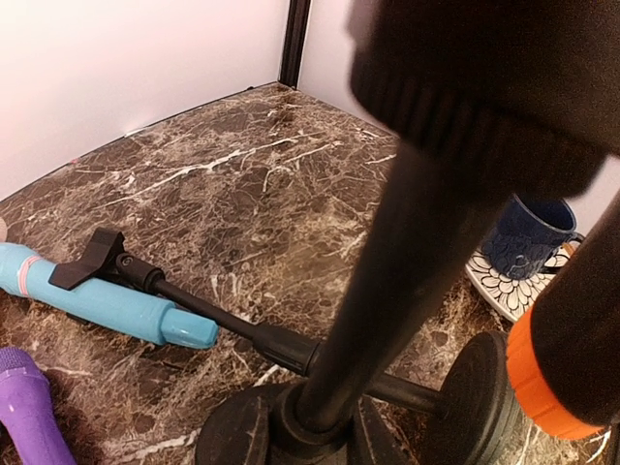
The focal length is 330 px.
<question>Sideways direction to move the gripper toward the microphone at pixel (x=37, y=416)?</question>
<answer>left</answer>
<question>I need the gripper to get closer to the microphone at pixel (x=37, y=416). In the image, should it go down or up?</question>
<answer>down</answer>
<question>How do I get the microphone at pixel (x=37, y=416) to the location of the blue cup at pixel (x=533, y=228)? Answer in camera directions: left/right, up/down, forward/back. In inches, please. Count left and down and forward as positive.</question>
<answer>(-15.1, -4.7, +4.8)</answer>
